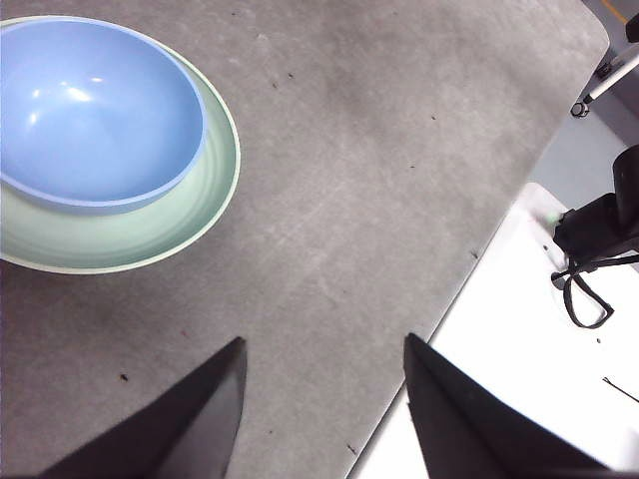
Check which is nearer my gripper tips — the blue bowl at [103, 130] or the green plate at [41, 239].
green plate
